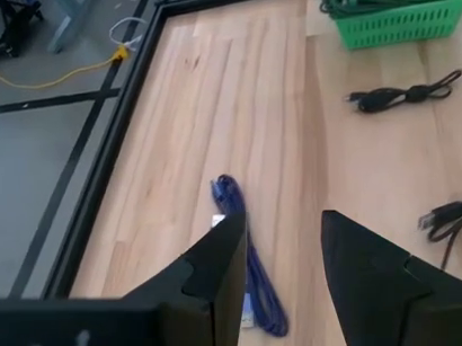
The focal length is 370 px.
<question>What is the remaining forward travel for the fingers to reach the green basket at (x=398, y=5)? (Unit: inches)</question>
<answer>14.0</answer>
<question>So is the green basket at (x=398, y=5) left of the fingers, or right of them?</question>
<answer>right</answer>
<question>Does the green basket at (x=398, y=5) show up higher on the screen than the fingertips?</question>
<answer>yes</answer>
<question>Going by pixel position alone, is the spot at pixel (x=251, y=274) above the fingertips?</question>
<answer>no</answer>
